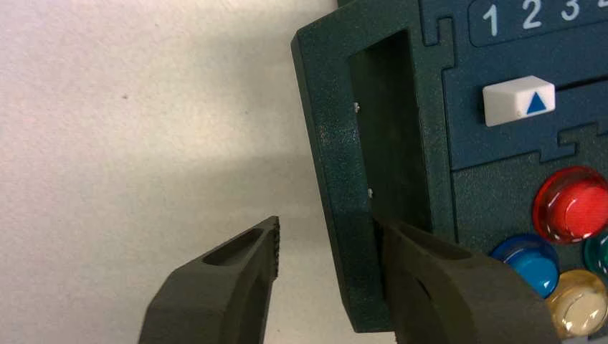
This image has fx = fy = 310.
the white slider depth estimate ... 9.6 centimeters
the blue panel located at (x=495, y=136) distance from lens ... 11.0 centimeters
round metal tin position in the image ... round metal tin not visible
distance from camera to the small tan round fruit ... not found
